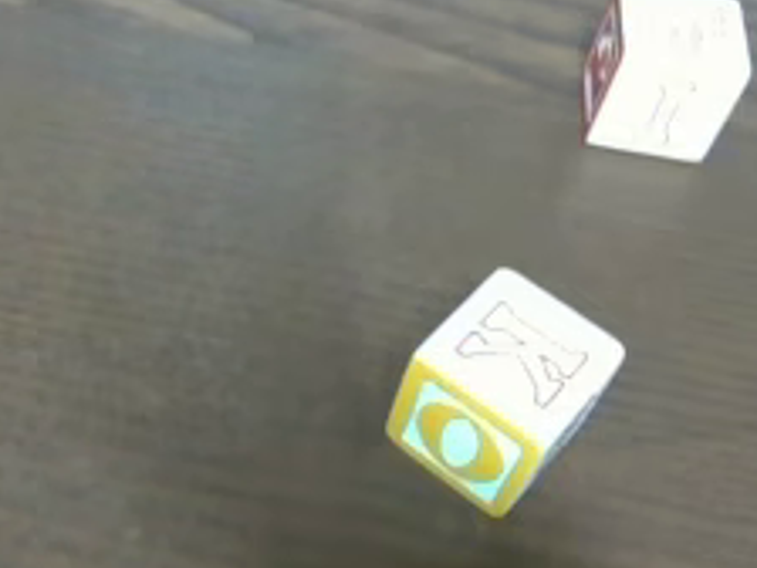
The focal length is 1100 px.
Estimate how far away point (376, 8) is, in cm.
30.0
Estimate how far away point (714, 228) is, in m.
0.27
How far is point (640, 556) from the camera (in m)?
0.22
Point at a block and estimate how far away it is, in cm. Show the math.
Position in the image: (511, 370)
Edge pixels: (436, 476), (559, 302)
Apparent span = sqrt((559 - 436)^2 + (476 - 302)^2) = 213 px
True span: about 4.1 cm
Distance = focal length * true span / apparent span = 1100 * 4.1 / 213 = 21.2 cm
